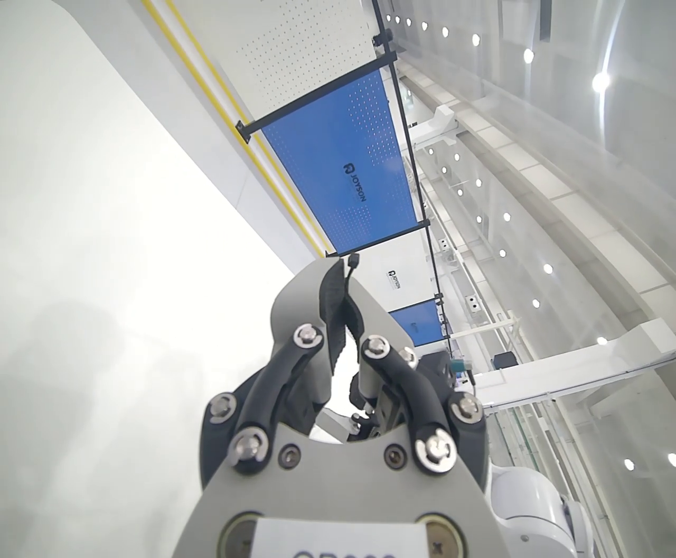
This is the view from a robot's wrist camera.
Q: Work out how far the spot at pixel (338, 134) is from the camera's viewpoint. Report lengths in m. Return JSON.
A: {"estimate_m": 1.79}
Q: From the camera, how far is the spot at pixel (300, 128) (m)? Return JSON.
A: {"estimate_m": 1.73}
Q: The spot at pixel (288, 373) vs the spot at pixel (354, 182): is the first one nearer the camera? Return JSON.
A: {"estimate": true}
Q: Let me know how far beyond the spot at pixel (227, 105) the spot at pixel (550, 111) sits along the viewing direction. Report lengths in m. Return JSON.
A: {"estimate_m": 2.42}
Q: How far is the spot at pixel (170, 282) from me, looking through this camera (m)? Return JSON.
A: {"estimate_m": 0.26}
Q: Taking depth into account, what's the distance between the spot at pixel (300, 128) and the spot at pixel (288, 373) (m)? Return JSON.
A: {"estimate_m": 1.99}
